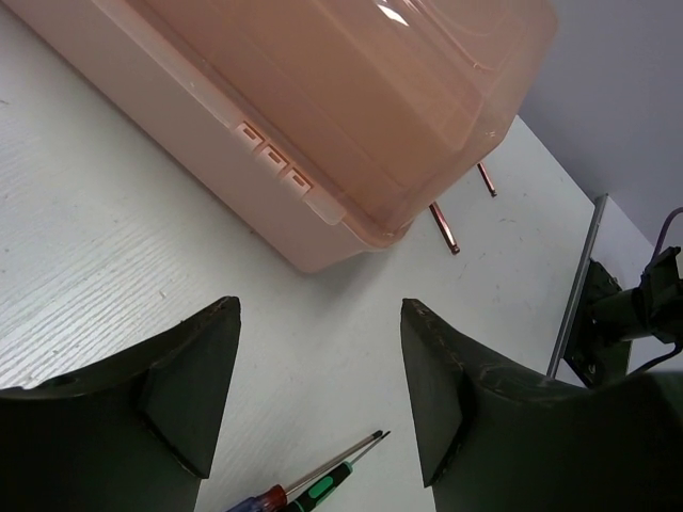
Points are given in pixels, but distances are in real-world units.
(1) Please estimate how far the point at (24, 321) lies from the point at (374, 235).
Solution: 8.7 inches
(2) Of the point at (374, 235) and the point at (385, 25), which is a longer way from the camera?
Solution: The point at (374, 235)
(3) Depth of the point at (471, 156) from the viewer?
Solution: 8.3 inches
(4) How far is the point at (377, 68) from where the picture was taken?
Solution: 7.8 inches
(5) The point at (79, 195) closer than 20 inches to the lens?
Solution: Yes
(6) If I drew a straight line from the point at (363, 409) to the point at (385, 25), how long would it be?
Solution: 10.9 inches
